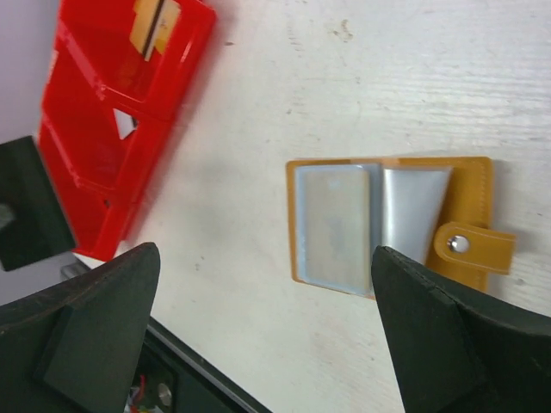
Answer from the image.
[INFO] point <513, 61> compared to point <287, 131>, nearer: point <513, 61>
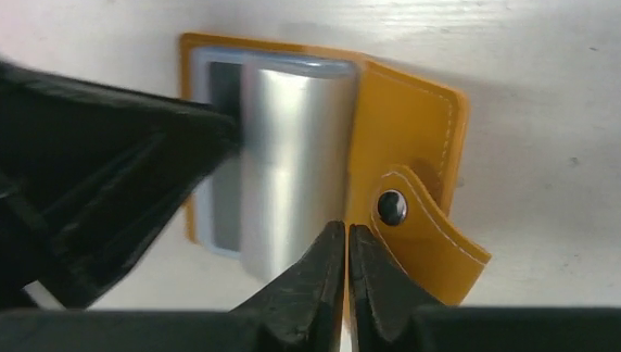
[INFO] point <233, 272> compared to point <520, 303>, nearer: point <520, 303>
